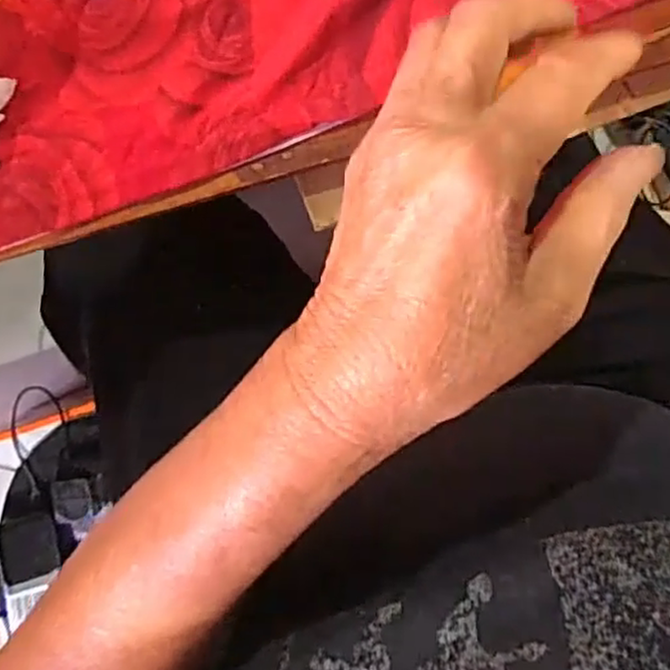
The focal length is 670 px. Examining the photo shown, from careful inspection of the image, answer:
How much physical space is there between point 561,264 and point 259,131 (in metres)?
0.200

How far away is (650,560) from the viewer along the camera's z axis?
0.236 metres

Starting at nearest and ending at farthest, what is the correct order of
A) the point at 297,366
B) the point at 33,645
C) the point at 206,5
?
1. the point at 297,366
2. the point at 33,645
3. the point at 206,5

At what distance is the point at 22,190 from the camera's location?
0.345 m

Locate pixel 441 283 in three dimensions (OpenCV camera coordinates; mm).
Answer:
(30, -16, 185)

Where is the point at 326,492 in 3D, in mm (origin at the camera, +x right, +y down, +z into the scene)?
(-2, 43, 214)

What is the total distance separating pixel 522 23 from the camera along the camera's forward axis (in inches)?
7.71

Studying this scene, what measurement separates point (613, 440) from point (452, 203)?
18.6 centimetres

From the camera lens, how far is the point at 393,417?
20.3 centimetres

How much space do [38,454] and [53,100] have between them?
1.553 feet

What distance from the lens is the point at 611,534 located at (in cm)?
24.8

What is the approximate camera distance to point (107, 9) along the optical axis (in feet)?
1.092

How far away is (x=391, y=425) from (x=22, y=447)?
62.2cm

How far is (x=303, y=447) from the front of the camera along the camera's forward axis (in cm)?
20.8

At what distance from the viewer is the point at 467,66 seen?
0.187 metres

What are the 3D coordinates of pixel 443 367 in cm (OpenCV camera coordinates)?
(3.1, 0.7, 19.4)

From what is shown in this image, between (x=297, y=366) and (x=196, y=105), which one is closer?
(x=297, y=366)

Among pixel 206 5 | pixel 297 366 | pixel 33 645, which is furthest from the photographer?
pixel 206 5

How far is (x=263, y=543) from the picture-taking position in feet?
0.736

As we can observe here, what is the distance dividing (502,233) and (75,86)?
26.7cm

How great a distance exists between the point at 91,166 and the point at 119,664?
0.224 meters
